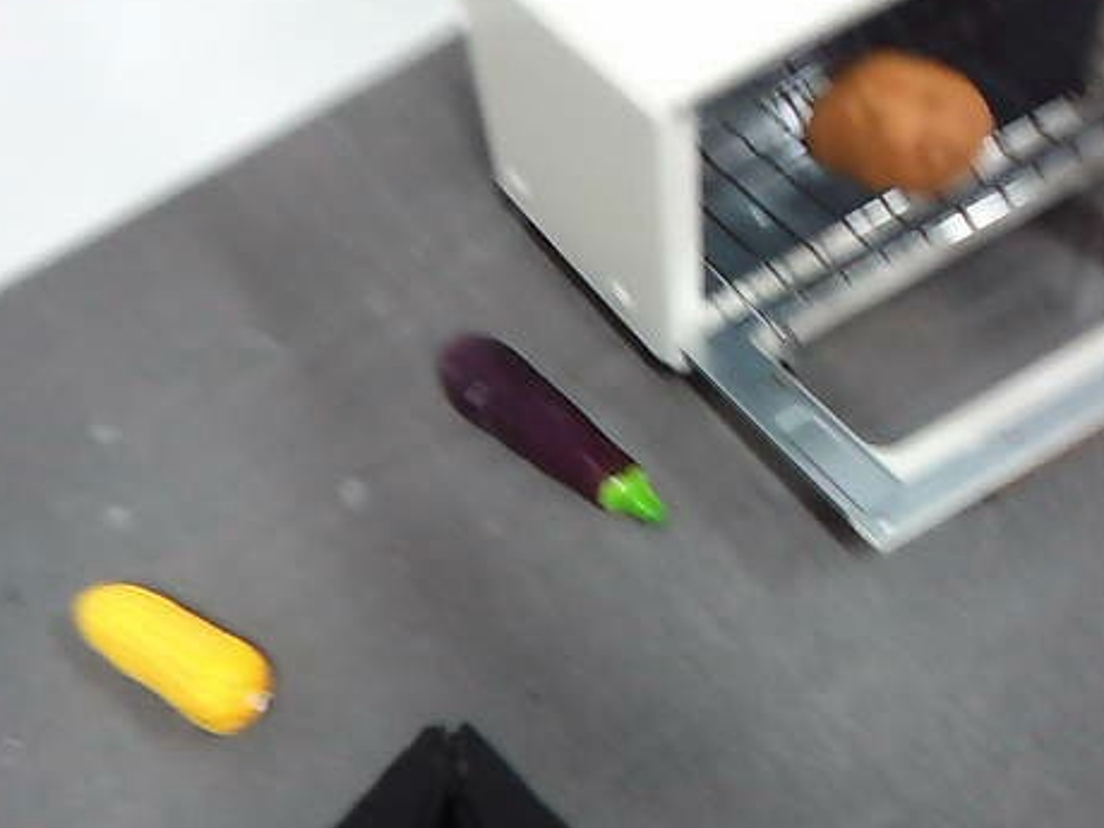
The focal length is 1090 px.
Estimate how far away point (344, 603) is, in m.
0.595
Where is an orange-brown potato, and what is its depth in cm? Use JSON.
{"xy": [901, 123], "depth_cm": 52.6}
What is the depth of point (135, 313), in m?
0.758
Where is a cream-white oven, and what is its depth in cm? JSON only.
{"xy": [586, 109], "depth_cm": 50.7}
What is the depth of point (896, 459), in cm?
51.2
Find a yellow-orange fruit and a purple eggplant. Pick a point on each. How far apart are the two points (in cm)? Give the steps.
Yellow-orange fruit: pixel (169, 658), depth ≈ 55.6 cm
Purple eggplant: pixel (548, 421), depth ≈ 58.4 cm
Gap in the image plane ≈ 23.2 cm
Depth gap = 58.4 - 55.6 = 2.8 cm
Straight-line distance = sqrt(gap in the image plane^2 + depth gap^2) = sqrt(23.2^2 + 2.8^2) = 23.4 cm
